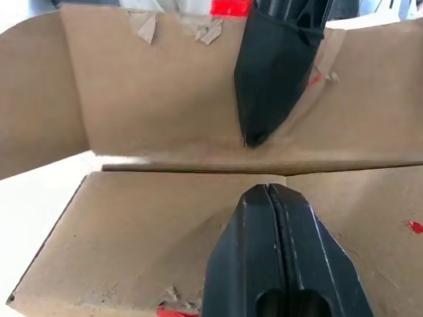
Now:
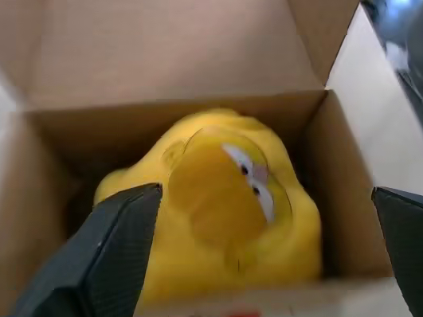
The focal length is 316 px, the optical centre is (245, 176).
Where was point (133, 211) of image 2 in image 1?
on the gripper
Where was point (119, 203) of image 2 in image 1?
on the gripper
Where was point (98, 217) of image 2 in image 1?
on the gripper
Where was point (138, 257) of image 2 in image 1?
on the gripper
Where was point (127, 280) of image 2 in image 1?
on the gripper
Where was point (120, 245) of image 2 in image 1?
on the gripper
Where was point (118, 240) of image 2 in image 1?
on the gripper
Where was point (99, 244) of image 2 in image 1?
on the gripper
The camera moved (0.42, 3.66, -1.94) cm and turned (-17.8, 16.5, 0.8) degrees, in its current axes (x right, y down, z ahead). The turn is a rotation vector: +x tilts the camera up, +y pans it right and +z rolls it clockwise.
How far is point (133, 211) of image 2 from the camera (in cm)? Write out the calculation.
Match in image 1: it moves with the camera, so can't triangulate
Estimated depth: about 7.6 cm
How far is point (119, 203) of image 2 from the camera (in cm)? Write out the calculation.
Match in image 1: it moves with the camera, so can't triangulate
Estimated depth: about 7.5 cm
